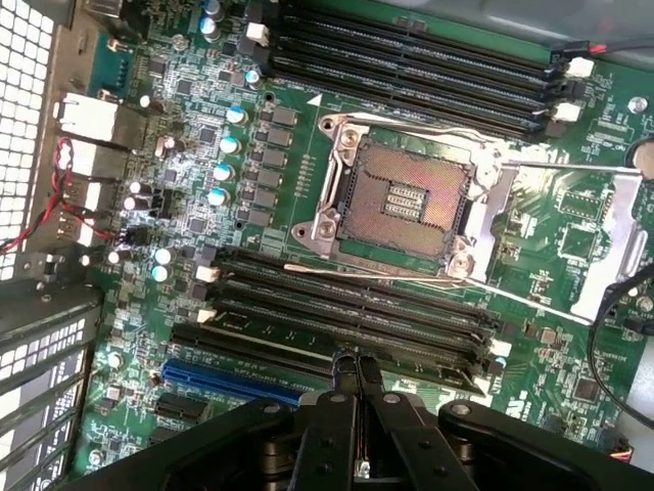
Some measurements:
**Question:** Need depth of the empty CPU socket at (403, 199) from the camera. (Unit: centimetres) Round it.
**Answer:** 20 centimetres

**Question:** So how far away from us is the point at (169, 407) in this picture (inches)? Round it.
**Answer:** 8 inches

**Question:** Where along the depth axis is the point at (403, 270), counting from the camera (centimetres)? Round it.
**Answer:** 21 centimetres

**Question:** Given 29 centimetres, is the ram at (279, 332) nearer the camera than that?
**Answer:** Yes

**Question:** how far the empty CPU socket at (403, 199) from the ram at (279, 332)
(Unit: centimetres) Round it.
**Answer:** 9 centimetres

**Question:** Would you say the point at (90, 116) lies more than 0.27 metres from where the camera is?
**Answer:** No

